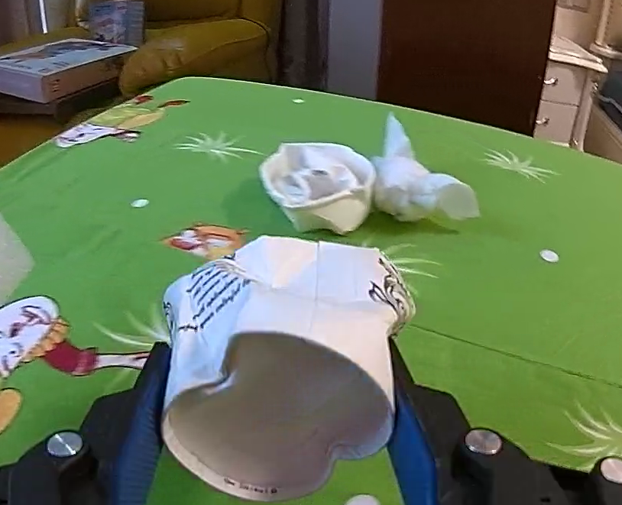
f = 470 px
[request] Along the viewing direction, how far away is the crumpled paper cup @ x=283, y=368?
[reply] I'd say 4 inches.
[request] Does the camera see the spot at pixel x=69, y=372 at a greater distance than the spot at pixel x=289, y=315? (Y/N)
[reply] Y.
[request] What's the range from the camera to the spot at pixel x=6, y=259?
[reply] About 5 inches from the camera.
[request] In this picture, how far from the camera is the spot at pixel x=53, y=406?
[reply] It's 7 inches away.
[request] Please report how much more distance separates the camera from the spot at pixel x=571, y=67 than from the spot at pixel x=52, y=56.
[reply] The spot at pixel x=571, y=67 is farther by 11 inches.
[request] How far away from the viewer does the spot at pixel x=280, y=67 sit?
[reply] Around 68 inches.
